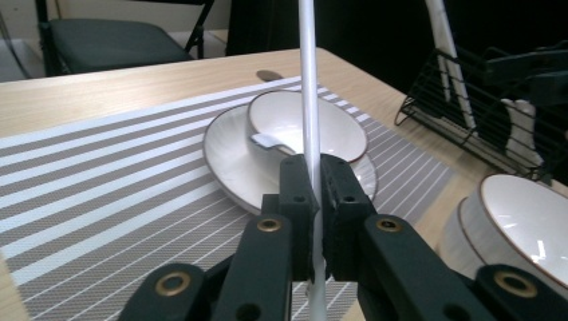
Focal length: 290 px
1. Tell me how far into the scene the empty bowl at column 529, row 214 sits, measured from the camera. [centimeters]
Looks like 25.8 centimeters.
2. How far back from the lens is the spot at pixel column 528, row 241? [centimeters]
Depth: 25.3 centimeters.
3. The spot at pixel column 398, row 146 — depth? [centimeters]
Estimated at 42.9 centimeters.
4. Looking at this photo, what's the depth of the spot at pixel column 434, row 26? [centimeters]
Approximately 37.1 centimeters.
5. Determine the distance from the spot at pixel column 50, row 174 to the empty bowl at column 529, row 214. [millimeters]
I get 418 millimeters.
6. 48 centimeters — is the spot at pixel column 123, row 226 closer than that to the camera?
yes
